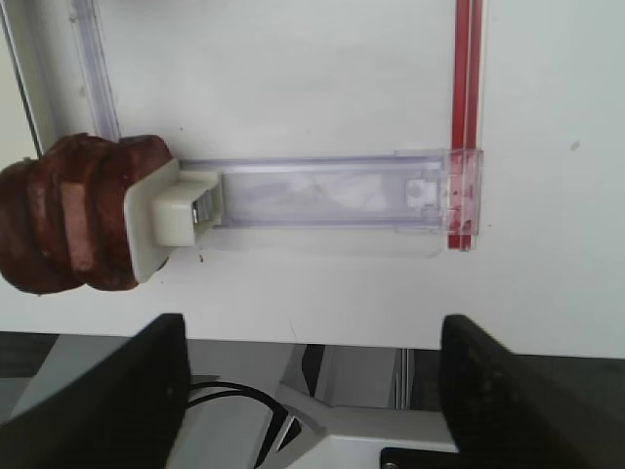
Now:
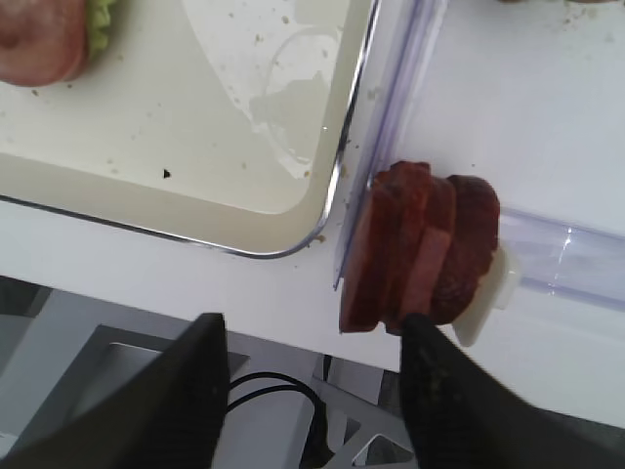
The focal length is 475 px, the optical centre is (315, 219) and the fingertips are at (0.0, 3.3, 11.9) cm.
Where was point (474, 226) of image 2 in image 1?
[115, 173]
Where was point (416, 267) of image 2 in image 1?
[67, 221]
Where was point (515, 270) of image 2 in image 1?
[186, 204]
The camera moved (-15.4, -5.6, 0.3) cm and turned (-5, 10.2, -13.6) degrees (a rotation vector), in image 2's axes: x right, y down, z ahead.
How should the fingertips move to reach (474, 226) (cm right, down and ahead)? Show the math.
Same point in image 1: (115, 173)
Lens distortion: small
With the camera's turn undone = (115, 173) rotated by (5, -10.2, 13.6) degrees = (27, 62)
Disparity in x = 27 - 474 = -447 px
Pixels from centre = 27 - 315 = -288 px
Depth = (focal length × move right - pixels from centre × move ahead) / disparity = (475 × (-15.4) - (-288) × 0.3) / (-447) = (-7315 - (-86.4)) / (-447) = -7228.6 / (-447) = 16.2 cm
Right of the camera = (x - centre x) × depth / focal length = (474 - 315) × 16.2 / 475 = 5.4 cm
Down from the camera = (y - centre y) × depth / focal length = (226 - 219) × 16.2 / 475 = 0.2 cm
From the fingertips = (right, down, depth) - fingertips = (5.4, 0.2, 16.2) - (0.0, 3.3, 11.9) = (5.4, -3.1, 4.3) cm
Would the fingertips close on that exact spot? no
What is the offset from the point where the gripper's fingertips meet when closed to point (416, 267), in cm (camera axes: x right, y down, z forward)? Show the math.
Same point in image 1: (67, 221)
Lens distortion: small
With the camera's turn undone = (67, 221) rotated by (5, -10.2, 13.6) degrees = (-42, 100)
Disparity in x = -42 - 416 = -458 px
Pixels from centre = -42 - 315 = -357 px
Depth = (focal length × move right - pixels from centre × move ahead) / disparity = (475 × (-15.4) - (-357) × 0.3) / (-458) = (-7315 - (-107.1)) / (-458) = -7207.9 / (-458) = 15.7 cm
Right of the camera = (x - centre x) × depth / focal length = (416 - 315) × 15.7 / 475 = 3.3 cm
Down from the camera = (y - centre y) × depth / focal length = (267 - 219) × 15.7 / 475 = 1.6 cm
From the fingertips = (right, down, depth) - fingertips = (3.3, 1.6, 15.7) - (0.0, 3.3, 11.9) = (3.3, -1.7, 3.8) cm
Would the fingertips close on that exact spot? no
